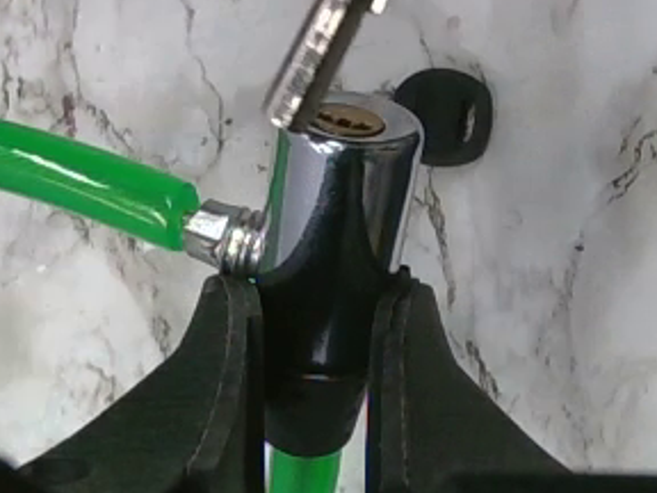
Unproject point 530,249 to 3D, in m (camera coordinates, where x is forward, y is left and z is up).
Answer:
(0.235, -0.053, -0.001)

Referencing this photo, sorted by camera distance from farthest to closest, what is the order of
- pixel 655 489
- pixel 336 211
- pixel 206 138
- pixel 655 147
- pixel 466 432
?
pixel 206 138
pixel 655 147
pixel 336 211
pixel 466 432
pixel 655 489

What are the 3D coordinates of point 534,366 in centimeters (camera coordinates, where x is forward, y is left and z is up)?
(23.4, -5.4, -3.1)

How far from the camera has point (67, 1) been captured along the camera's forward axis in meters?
0.305

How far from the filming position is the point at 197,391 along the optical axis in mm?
98

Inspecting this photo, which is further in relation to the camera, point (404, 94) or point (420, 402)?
point (404, 94)

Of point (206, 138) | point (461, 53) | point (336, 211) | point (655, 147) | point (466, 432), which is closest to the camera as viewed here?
point (466, 432)

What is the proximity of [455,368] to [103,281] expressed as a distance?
0.690 feet

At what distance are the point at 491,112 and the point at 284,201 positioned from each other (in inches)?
4.84

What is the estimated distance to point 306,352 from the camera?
134 millimetres

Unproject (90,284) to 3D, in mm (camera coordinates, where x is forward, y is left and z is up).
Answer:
(298, 78, -12)

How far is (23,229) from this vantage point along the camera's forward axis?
311 millimetres

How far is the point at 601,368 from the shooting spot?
22.7 cm

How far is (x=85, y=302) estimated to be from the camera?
0.979 ft

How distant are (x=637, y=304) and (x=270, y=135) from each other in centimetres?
11.7

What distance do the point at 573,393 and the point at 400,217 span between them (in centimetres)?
11.9

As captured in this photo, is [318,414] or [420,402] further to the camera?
[318,414]

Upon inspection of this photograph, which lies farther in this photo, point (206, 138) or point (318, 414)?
point (206, 138)

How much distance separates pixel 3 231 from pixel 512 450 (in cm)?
26.8

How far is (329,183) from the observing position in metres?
0.123

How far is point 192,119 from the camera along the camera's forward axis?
282mm

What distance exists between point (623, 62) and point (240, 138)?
11.5cm

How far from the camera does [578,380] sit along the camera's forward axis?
229 millimetres
